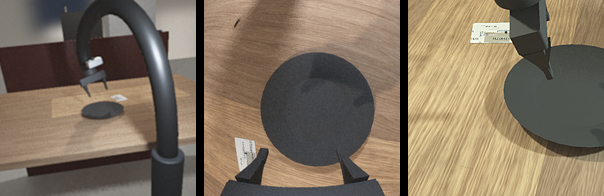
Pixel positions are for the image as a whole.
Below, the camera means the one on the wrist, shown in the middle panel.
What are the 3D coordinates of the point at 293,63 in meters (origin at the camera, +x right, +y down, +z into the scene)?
(-0.014, -0.056, 0.210)

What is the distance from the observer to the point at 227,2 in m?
0.270

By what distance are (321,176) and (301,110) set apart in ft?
0.429

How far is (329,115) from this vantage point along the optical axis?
0.679ft

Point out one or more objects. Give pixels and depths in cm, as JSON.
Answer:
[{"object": "bolt", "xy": [236, 22], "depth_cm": 25.2}, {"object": "card", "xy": [245, 152], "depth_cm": 24.7}, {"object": "plate", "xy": [317, 108], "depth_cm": 21.1}]

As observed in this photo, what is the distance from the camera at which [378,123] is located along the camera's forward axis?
0.631 feet

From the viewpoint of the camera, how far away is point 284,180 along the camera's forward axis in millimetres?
229

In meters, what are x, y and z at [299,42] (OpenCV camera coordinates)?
(-0.004, -0.099, 0.222)

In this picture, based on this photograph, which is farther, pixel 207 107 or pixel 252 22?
pixel 207 107

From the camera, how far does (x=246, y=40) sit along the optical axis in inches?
9.78

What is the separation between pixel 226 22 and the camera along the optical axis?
10.45 inches

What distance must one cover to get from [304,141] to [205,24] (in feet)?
1.420

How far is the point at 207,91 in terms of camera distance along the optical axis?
0.901 ft

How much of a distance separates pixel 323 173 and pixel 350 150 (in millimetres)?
69

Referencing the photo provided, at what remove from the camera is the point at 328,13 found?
0.689ft

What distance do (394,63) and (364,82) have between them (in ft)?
0.249
